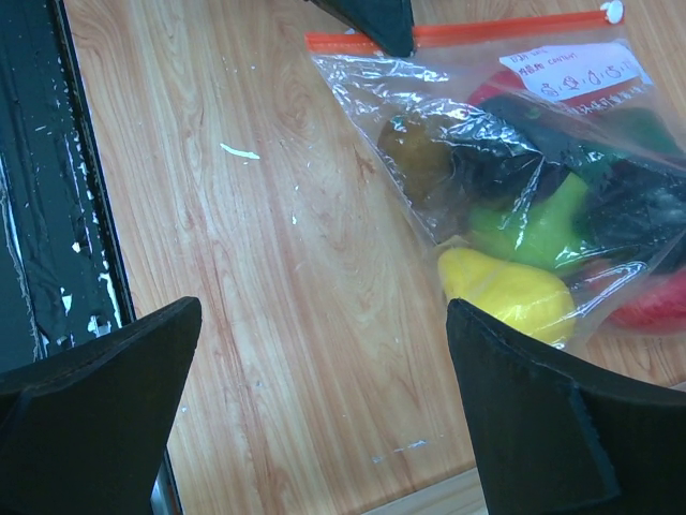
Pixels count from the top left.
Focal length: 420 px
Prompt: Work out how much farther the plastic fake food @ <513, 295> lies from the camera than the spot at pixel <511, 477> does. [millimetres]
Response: 137 mm

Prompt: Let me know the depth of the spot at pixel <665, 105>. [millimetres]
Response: 338 mm

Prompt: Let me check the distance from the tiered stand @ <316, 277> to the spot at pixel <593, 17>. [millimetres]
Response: no tiered stand in view

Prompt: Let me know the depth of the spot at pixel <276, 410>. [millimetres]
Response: 310 mm

